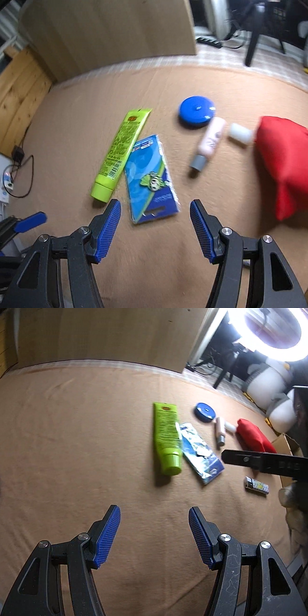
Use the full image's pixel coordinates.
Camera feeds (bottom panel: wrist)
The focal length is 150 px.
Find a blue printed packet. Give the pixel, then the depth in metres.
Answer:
(201, 455), 0.236 metres

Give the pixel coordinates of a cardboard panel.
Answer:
[106, 336]

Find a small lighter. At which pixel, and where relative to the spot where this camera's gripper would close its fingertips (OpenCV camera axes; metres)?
(257, 487), offset (0.209, 0.007, 0.111)

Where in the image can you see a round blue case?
[205, 412]

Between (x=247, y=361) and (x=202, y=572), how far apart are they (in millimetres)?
700

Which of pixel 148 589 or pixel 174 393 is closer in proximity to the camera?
pixel 148 589

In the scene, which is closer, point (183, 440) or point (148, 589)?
point (148, 589)

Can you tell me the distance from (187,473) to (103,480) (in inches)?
4.84

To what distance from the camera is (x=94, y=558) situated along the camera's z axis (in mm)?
60

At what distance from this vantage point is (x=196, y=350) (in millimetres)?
384

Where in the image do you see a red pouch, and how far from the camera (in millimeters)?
(253, 438), 263 millimeters

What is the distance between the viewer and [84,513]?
15.6 cm

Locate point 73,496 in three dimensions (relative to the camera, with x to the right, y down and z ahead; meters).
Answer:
(-0.103, 0.042, 0.161)

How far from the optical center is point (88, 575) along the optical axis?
0.153 ft

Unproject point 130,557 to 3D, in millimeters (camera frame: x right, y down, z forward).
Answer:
(-29, 113, 146)

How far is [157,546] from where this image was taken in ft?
0.528

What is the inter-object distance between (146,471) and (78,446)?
0.107m

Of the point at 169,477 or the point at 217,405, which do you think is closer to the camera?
the point at 169,477

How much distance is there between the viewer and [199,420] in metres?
0.288

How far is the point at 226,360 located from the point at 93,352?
1.349 feet

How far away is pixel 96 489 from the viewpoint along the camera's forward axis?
0.174 m

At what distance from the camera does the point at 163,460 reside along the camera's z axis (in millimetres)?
198

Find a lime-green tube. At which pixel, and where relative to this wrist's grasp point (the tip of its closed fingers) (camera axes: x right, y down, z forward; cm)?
(167,437), offset (2.0, -7.9, 9.5)
